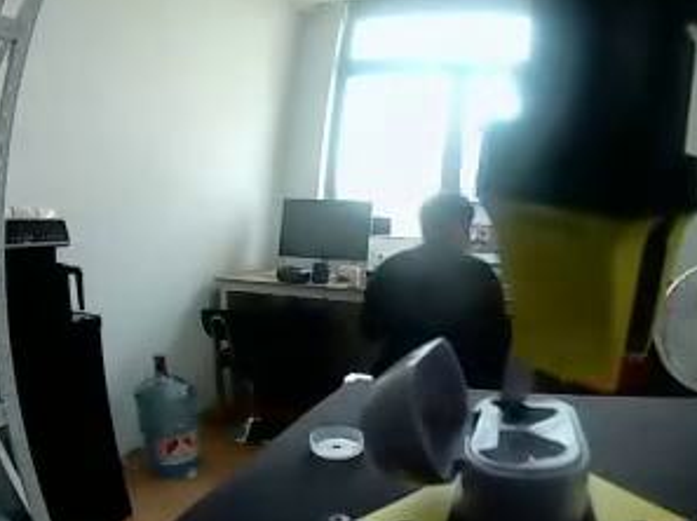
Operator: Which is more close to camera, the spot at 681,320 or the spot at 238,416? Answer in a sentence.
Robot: That's the spot at 681,320.
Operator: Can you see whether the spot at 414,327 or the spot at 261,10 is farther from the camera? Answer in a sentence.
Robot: That's the spot at 261,10.
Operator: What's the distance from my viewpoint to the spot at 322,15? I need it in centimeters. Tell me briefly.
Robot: Roughly 315 cm.
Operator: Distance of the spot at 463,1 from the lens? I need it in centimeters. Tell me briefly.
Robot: 283 cm or so.
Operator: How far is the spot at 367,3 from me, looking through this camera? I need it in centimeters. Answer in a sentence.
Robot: That's 307 cm.
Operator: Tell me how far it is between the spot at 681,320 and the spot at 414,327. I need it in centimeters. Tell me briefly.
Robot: 79 cm
